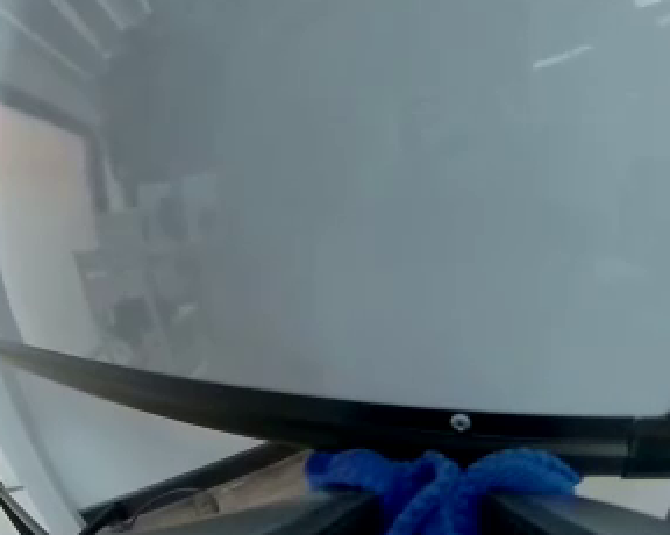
The camera depth at the glossy white whiteboard located at (382, 63) is 73 millimeters.
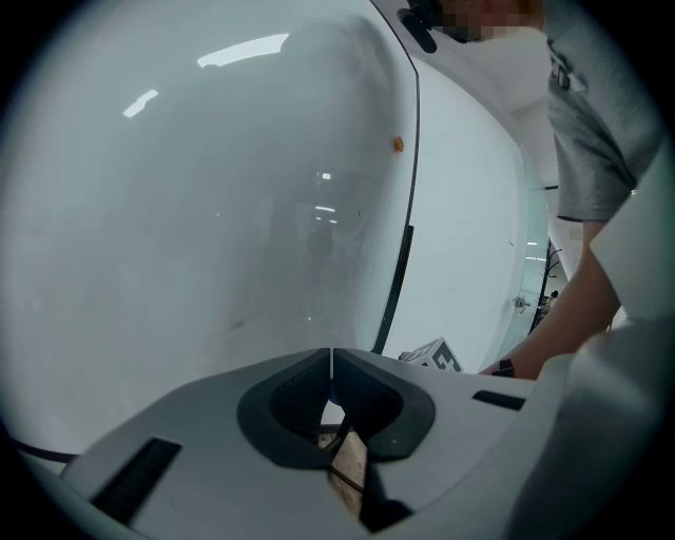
The camera depth at pixel (457, 351) is 768 millimeters.
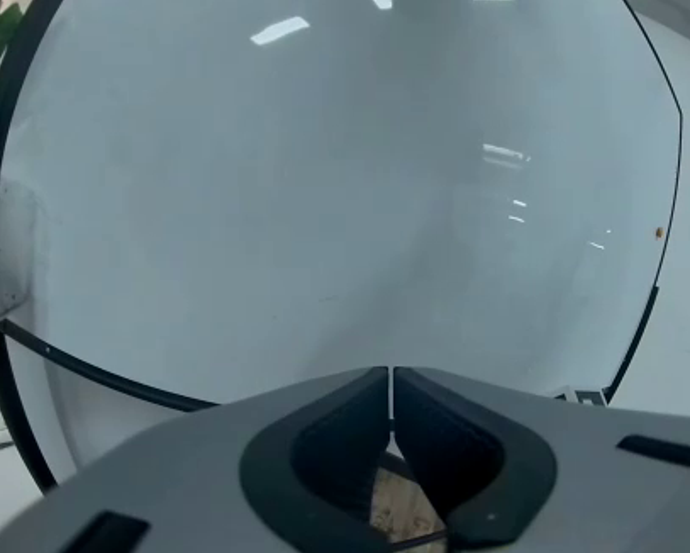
The camera depth at pixel (217, 34) is 140 millimeters.
